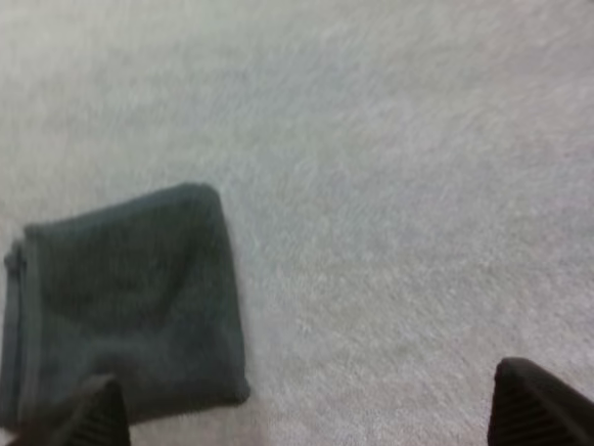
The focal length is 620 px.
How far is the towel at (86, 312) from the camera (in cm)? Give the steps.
Real span ≈ 14.7 cm
Edges: (4, 323), (237, 293)
Span in the image = √((237 − 4)² + (323 − 293)²) = 235 px
Distance = focal length × real span ÷ span in the image = 620 × 14.7 ÷ 235 = 38.8 cm
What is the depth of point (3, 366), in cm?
38.1
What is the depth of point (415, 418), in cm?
38.0
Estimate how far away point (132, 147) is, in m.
0.484
